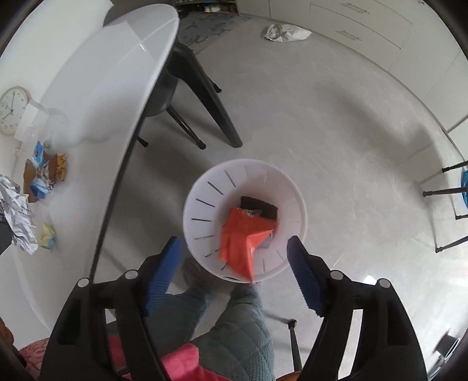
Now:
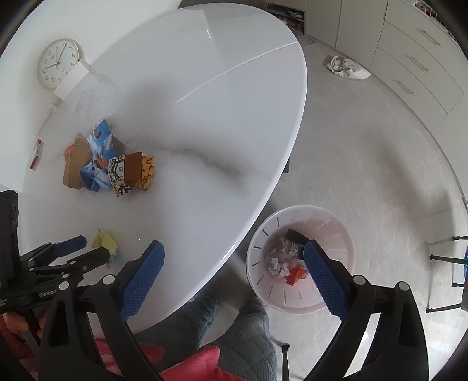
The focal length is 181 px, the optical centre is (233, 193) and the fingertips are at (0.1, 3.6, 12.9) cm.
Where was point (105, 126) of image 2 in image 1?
[39, 145]
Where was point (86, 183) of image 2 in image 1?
[34, 193]
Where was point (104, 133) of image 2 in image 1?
[39, 151]
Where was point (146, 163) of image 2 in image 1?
[60, 160]
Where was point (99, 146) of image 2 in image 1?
[38, 162]
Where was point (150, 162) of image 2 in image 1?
[62, 158]
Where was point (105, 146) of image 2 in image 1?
[40, 160]
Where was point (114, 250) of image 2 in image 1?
[51, 235]
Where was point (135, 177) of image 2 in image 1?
[53, 173]
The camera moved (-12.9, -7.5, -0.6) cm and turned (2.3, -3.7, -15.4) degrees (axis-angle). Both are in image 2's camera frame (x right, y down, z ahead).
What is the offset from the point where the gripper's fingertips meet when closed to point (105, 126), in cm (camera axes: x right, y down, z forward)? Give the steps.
In image 1: (39, 145)
Lens distortion: too large to triangulate
Estimated depth: about 21.3 cm
Right of the camera: about -19.7 cm
Down from the camera: about -10.3 cm
Offset = (right, down, depth) - fingertips = (-19.7, -10.3, 21.3) - (0.1, 3.6, 12.9) = (-19.8, -13.9, 8.4) cm
Between the fingers? no
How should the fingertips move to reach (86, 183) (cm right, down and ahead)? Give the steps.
In image 1: (34, 193)
Lens distortion: too large to triangulate
Estimated depth: about 21.4 cm
Right of the camera: about -23.1 cm
Down from the camera: about -1.4 cm
Offset = (right, down, depth) - fingertips = (-23.1, -1.4, 21.4) - (0.1, 3.6, 12.9) = (-23.2, -5.0, 8.5) cm
Between the fingers? no
